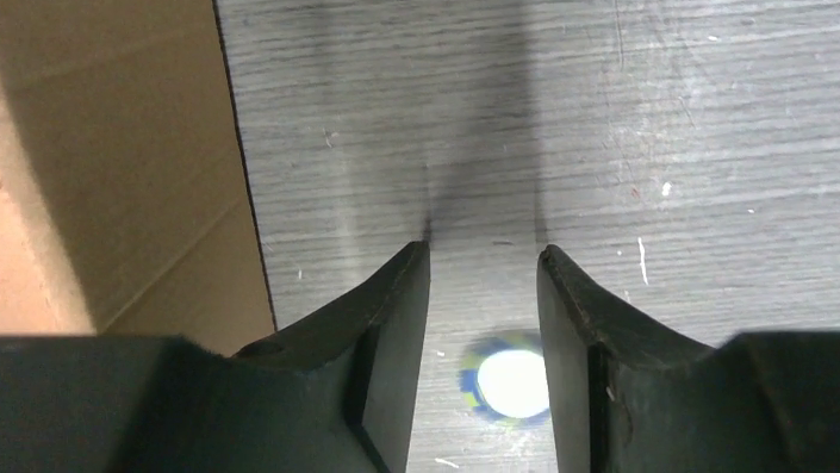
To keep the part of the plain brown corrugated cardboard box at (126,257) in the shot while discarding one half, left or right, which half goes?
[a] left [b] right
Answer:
[b]
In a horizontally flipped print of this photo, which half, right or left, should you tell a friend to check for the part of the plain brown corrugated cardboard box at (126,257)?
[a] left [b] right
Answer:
[b]
